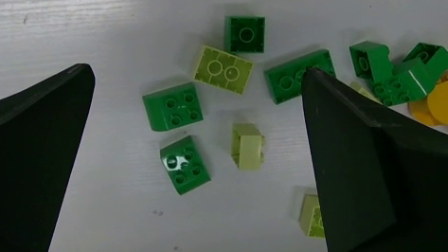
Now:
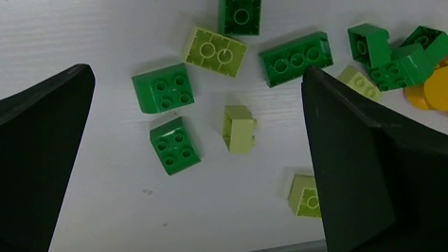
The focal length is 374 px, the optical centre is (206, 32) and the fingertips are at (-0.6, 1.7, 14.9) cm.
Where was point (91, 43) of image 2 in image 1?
[104, 63]
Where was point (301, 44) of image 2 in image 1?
[305, 61]
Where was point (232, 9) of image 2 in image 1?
[237, 28]
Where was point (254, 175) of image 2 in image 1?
[264, 195]
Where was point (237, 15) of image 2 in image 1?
[242, 34]
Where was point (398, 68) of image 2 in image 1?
[400, 83]
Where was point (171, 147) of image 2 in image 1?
[181, 165]
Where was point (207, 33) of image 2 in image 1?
[214, 51]
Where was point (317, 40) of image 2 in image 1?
[320, 57]
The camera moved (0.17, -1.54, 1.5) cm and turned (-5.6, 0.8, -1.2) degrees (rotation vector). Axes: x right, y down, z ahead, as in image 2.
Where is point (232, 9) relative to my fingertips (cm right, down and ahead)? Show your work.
Match in image 1: (237, 28)
Lens distortion: small
With the camera's turn undone = (237, 28) rotated by (5.6, -0.8, 1.2) degrees = (232, -8)
Shift in y = -8 − 9 = -17 px
Pixels from centre = -8 − 32 = -40 px
Depth = (focal length × move down − pixels from centre × move ahead) / shift = (374 × (-1.54) − (-40) × 1.5) / (-17) = (-575.96 − (-60)) / (-17) = -515.96 / (-17) = 30.4 cm
Right of the camera = (x − centre x) × depth / focal length = (232 − 206) × 30.4 / 374 = 2.1 cm
Down from the camera = (y − centre y) × depth / focal length = (9 − 32) × 30.4 / 374 = -1.9 cm
Offset = (right, down, depth) − fingertips = (2.1, -1.9, 30.4) − (-0.6, 1.7, 14.9) = (2.7, -3.6, 15.5) cm
Would the fingertips close on that exact spot? no
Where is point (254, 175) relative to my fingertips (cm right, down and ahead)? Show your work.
Match in image 1: (264, 195)
Lens distortion: small
With the camera's turn undone = (264, 195) rotated by (5.6, -0.8, 1.2) degrees = (254, 154)
Shift in y = 154 − 175 = -21 px
Pixels from centre = 154 − 32 = 122 px
Depth = (focal length × move down − pixels from centre × move ahead) / shift = (374 × (-1.54) − 122 × 1.5) / (-21) = (-575.96 − 183) / (-21) = -758.96 / (-21) = 36.1 cm
Right of the camera = (x − centre x) × depth / focal length = (254 − 206) × 36.1 / 374 = 4.6 cm
Down from the camera = (y − centre y) × depth / focal length = (175 − 32) × 36.1 / 374 = 13.8 cm
Offset = (right, down, depth) − fingertips = (4.6, 13.8, 36.1) − (-0.6, 1.7, 14.9) = (5.2, 12.1, 21.2) cm
Would the fingertips close on that exact spot? no
